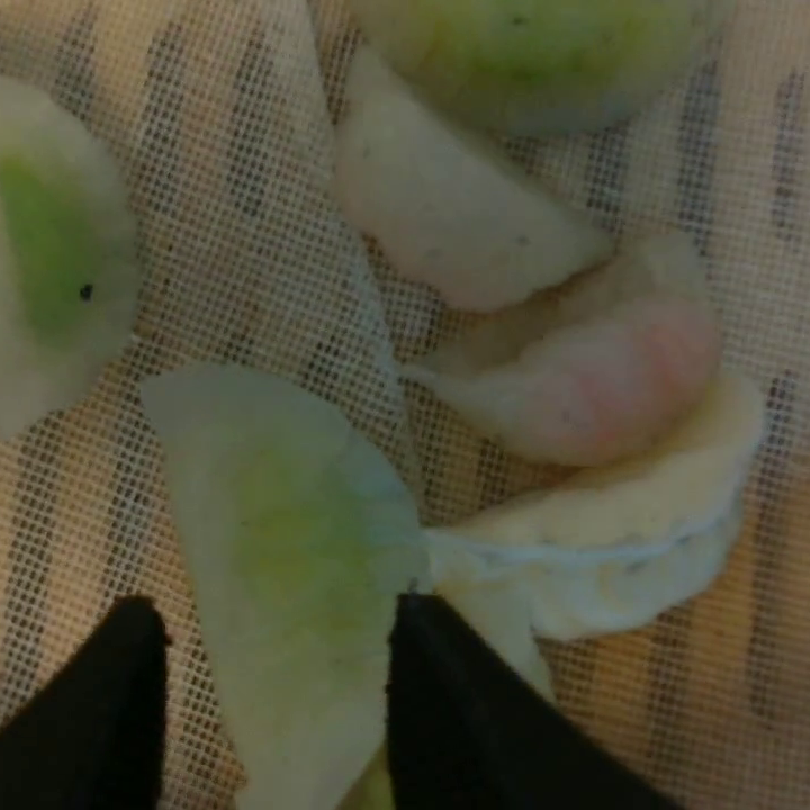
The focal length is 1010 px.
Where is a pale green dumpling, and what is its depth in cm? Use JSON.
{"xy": [47, 221], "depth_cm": 13.6}
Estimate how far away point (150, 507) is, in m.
0.146
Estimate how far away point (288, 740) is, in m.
0.139
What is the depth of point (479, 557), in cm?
13.9
